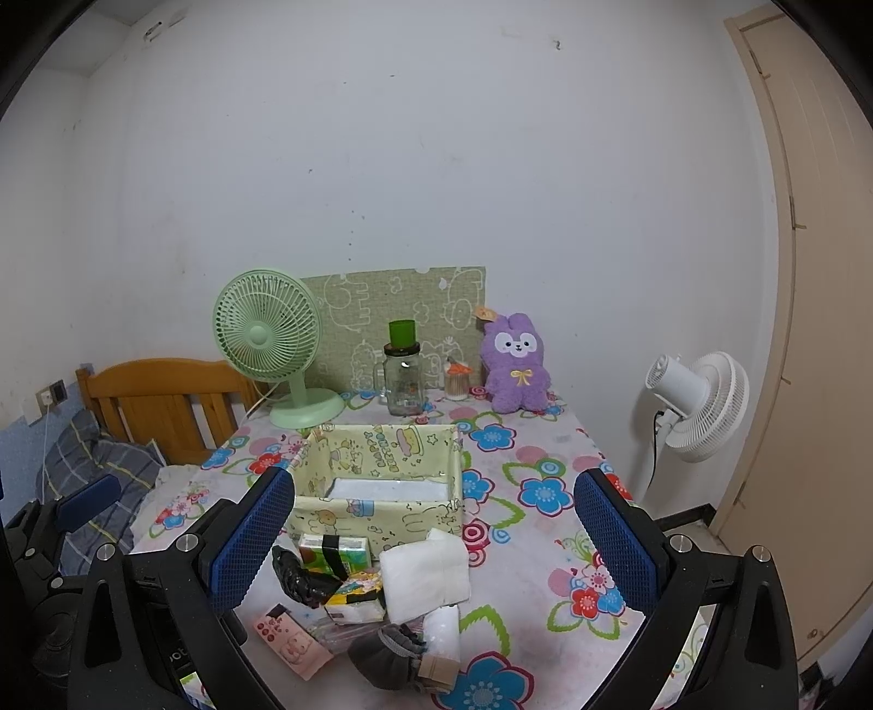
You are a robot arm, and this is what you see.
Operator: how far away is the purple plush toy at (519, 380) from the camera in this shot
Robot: 0.66 m.
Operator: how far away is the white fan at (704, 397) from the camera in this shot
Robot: 0.61 m.
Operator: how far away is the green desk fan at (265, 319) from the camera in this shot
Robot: 0.53 m.
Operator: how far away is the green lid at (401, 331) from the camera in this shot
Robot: 0.64 m.
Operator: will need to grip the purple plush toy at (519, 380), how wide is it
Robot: 0.12 m.
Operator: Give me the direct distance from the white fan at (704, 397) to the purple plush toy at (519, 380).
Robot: 0.48 m.
